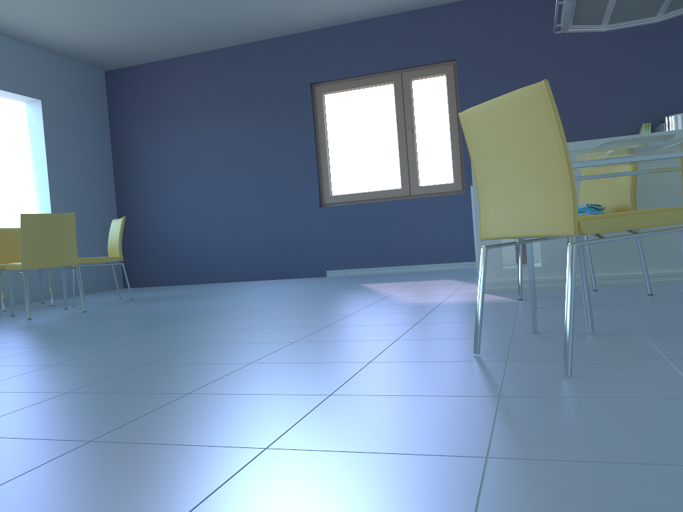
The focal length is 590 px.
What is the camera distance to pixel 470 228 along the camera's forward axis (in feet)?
18.3

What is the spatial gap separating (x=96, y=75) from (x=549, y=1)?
4813mm

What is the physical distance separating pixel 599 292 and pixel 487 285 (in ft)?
2.02

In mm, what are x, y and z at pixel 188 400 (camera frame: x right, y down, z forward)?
(-376, 355, 1454)

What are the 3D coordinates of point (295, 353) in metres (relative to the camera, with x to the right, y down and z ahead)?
(-0.15, 0.32, 1.96)

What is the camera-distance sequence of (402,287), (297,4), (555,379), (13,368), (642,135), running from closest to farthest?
(555,379) < (13,368) < (642,135) < (402,287) < (297,4)

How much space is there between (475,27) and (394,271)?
7.91 feet

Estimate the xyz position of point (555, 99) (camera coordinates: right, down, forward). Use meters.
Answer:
(1.91, -1.41, 5.29)

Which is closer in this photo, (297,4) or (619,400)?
(619,400)

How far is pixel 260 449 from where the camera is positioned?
1061mm

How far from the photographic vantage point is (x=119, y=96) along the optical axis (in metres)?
6.72

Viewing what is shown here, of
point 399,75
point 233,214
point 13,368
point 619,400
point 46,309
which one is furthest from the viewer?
point 233,214

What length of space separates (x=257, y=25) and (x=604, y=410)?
5399mm

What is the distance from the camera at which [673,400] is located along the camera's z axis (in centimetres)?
116

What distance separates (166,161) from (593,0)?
471cm

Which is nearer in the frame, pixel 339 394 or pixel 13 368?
pixel 339 394

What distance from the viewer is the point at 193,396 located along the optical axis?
1489 millimetres

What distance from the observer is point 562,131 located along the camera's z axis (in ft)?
4.58

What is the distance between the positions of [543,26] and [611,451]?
5153 mm

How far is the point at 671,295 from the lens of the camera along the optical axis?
8.79ft

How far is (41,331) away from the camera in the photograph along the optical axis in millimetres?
3160

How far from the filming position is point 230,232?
251 inches

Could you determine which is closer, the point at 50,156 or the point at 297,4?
the point at 297,4
